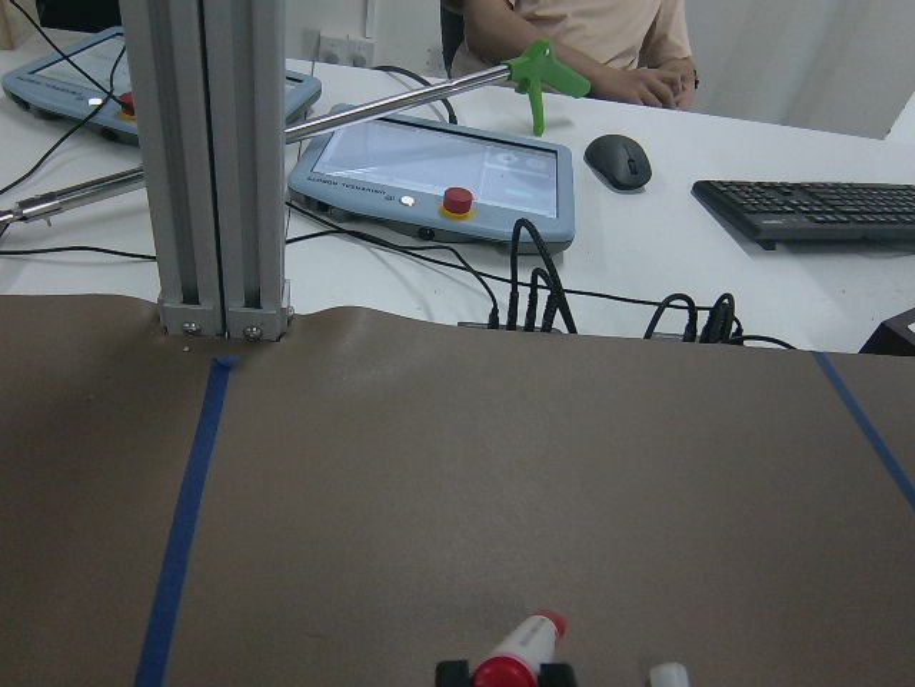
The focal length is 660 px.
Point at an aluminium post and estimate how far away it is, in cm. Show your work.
Position in the image: (216, 158)
Edge pixels: (143, 172), (283, 167)
Size in the image = √((283 − 143)² + (172 − 167)²) = 140 px
Real size ≈ 6.4 cm
Depth = focal length × real size / size in the image = 660 × 6.4 / 140 = 30.2 cm
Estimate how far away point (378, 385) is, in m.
0.380
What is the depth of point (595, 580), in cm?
31.3
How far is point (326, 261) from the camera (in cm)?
63.4
